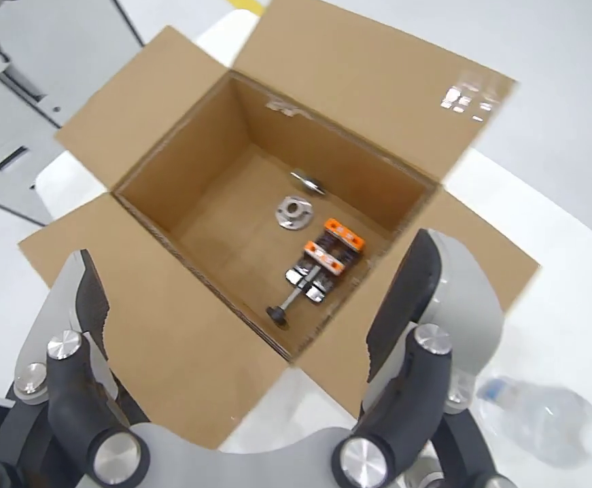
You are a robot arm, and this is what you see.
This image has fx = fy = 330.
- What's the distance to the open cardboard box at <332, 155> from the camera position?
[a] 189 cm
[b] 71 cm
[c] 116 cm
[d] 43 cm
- [d]
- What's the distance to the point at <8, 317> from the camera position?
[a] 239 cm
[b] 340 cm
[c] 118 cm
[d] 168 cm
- [c]
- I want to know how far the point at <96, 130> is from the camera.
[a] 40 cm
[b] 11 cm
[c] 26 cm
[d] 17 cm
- [a]
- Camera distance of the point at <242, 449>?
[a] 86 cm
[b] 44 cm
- [b]
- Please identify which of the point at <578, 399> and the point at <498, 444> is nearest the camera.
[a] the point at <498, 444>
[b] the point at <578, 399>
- [b]
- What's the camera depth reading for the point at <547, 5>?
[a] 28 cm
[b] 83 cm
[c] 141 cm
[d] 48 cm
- [c]
